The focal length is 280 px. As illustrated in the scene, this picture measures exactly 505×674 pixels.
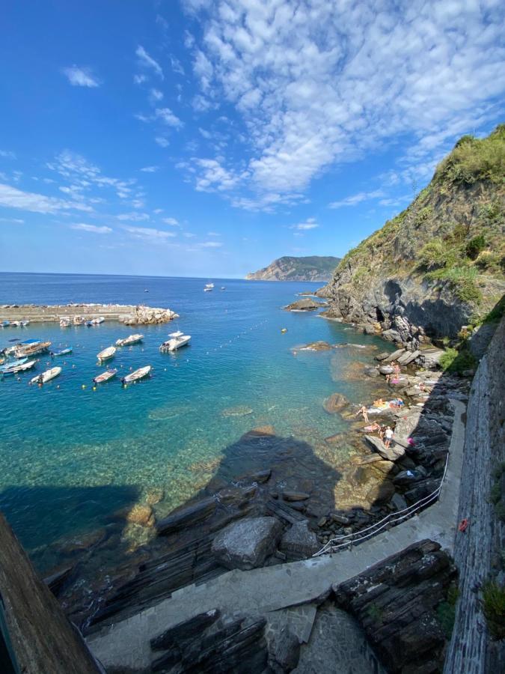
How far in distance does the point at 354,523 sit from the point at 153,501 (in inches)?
403

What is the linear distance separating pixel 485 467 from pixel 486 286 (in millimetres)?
25144

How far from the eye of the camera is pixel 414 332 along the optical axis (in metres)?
38.7

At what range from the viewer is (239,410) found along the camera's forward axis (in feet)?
80.0

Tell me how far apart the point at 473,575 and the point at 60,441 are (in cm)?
2363

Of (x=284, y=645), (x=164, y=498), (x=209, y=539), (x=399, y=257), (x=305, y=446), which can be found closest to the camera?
(x=284, y=645)

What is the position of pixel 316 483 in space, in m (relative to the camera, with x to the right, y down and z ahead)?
(3.58, 8.24, 15.70)

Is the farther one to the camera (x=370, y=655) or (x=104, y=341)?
(x=104, y=341)

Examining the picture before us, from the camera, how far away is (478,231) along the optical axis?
32.7 metres

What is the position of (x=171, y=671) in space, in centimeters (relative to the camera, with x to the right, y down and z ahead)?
(-202, 837, 698)

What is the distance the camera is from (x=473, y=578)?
22.1 feet

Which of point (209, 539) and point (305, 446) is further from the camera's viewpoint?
point (305, 446)

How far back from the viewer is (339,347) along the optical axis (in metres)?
42.4

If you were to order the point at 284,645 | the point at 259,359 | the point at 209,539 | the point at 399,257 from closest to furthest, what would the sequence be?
the point at 284,645
the point at 209,539
the point at 259,359
the point at 399,257

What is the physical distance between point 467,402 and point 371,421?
255 inches

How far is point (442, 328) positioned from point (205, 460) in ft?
103

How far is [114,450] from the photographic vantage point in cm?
1928

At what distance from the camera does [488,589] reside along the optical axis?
5.30 metres

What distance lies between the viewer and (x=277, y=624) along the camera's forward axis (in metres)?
7.79

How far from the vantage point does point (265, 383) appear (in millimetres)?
30062

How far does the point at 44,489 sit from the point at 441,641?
1895 cm

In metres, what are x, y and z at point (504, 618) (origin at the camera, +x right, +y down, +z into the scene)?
(4.26, 4.76, 4.70)
